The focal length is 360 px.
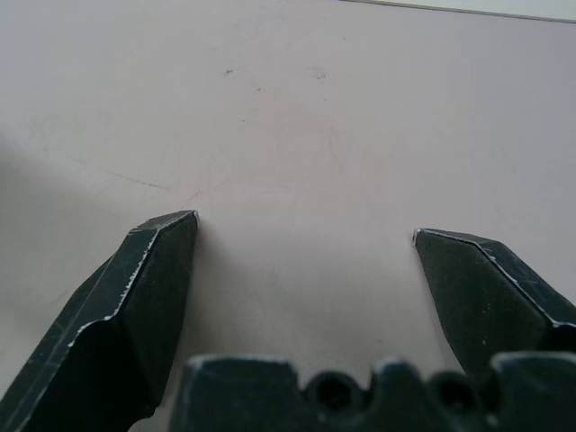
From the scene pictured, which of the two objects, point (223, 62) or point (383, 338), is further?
point (223, 62)

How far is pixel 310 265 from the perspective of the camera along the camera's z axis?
0.100 metres

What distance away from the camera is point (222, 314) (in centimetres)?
9.2

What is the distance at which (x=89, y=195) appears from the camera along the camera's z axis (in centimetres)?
11.0

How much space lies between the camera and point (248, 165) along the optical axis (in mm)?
120

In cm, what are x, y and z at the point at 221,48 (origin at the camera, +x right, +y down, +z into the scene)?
(-2.7, -7.3, 15.7)

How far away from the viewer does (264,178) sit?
0.383 ft

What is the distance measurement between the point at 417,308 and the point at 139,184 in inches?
3.58

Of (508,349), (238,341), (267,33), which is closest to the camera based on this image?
(508,349)

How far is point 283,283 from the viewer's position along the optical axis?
97mm

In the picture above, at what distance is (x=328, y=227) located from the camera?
0.352ft

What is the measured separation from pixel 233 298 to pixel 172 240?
1.01 inches

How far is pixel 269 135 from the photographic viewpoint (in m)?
0.128

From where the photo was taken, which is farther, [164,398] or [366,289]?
[366,289]

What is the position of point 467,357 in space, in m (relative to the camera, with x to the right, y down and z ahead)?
(0.039, 0.030, 0.075)

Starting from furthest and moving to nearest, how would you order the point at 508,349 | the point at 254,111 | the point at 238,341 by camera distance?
the point at 254,111 > the point at 238,341 > the point at 508,349

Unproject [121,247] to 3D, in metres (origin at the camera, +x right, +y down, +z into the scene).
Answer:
(-0.031, 0.006, 0.069)

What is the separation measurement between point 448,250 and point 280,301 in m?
0.044

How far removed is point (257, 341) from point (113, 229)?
5.3 cm

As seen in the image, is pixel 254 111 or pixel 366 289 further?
pixel 254 111

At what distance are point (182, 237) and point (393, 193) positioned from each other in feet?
0.227

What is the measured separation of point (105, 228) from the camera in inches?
4.09

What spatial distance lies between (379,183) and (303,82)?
0.189 feet
